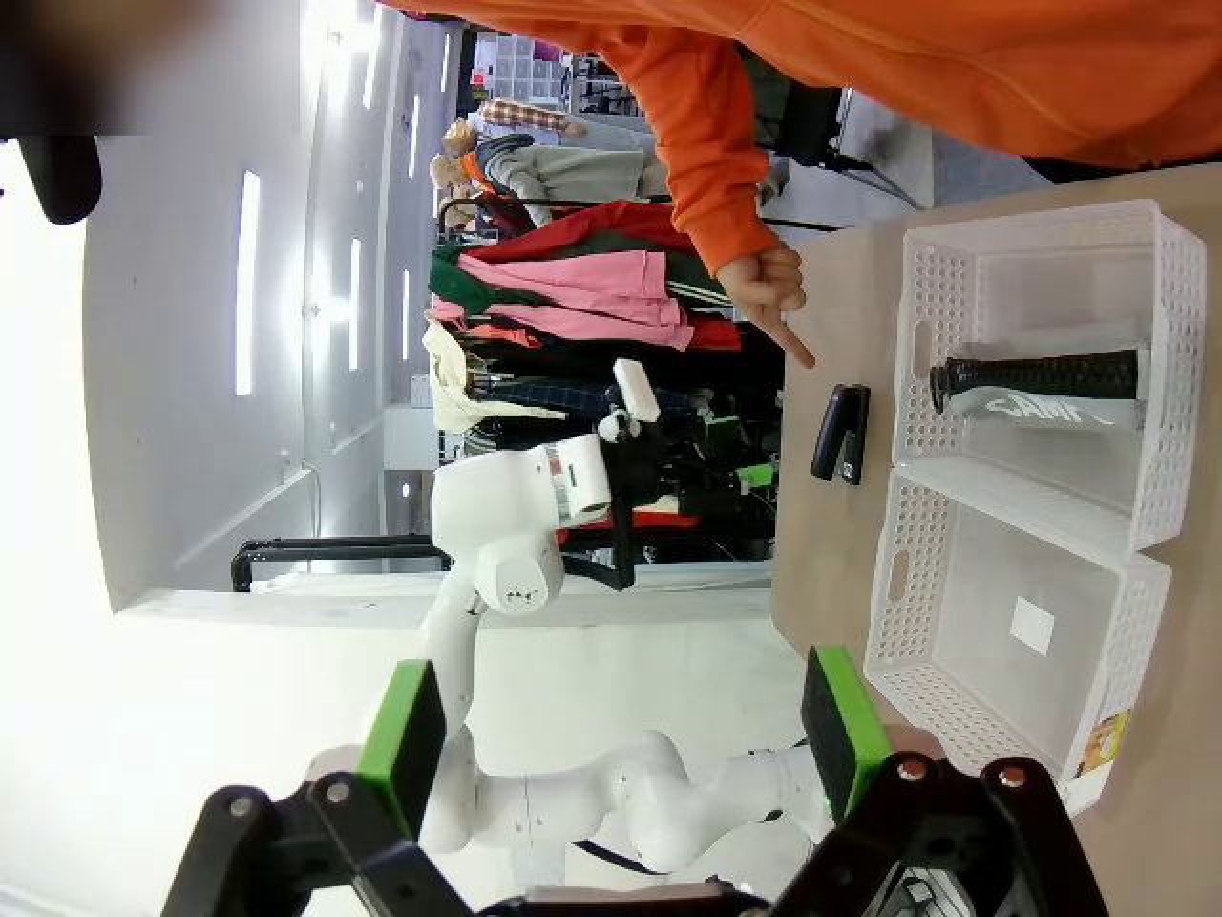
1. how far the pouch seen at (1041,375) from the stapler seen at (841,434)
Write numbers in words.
thirty-nine centimetres
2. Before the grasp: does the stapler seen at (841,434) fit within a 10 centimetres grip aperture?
yes
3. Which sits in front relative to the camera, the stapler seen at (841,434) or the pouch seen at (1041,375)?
the pouch
